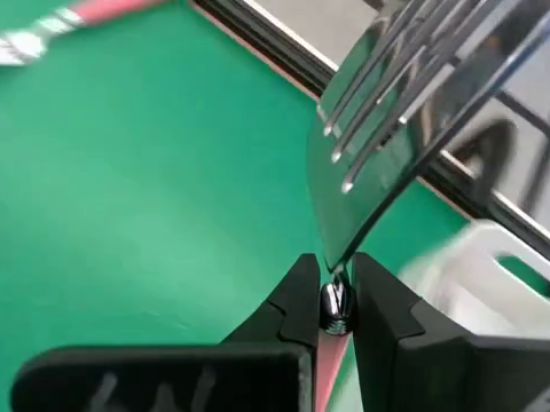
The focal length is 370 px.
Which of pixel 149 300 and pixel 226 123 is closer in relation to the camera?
pixel 149 300

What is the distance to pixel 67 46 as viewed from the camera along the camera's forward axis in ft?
0.983

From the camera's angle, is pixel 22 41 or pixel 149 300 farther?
pixel 22 41

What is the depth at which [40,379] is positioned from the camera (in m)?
0.036

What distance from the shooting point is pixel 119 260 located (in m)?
0.253

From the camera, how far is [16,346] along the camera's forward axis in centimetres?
22.5

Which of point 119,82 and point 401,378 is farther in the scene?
point 119,82

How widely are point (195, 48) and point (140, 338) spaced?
0.237m

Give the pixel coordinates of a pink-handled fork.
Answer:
(414, 93)

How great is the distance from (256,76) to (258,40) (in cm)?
3.4

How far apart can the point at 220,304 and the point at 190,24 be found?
244 mm

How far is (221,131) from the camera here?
0.992 feet

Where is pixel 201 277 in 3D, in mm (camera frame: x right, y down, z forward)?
(-51, 49, 260)

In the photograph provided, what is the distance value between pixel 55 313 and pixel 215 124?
17.3 centimetres

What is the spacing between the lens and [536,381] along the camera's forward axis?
33mm

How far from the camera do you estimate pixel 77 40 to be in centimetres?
30.3

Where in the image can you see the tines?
(380,79)

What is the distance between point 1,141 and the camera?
264 millimetres

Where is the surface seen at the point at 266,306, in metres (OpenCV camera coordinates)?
(-0.002, 0.020, 0.074)
